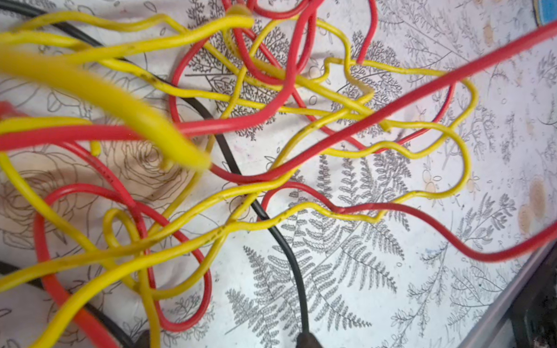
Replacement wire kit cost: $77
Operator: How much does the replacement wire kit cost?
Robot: The replacement wire kit costs $77.
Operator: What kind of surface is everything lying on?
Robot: It's a white surface printed with dark line drawings of ferns, leaves and flowers.
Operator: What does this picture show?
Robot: It shows loose red and yellow wires tangled together, with black cable among them, on a plant-patterned surface.
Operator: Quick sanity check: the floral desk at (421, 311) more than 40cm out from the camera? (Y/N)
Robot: N.
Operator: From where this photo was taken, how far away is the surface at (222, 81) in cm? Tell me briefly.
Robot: Around 13.6cm.
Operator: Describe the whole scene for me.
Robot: A tangle of red and yellow wires is spread over a white surface printed with ferns and flowers. A black cable runs beneath the tangle, and some of the yellow wire close to the camera is blurry.
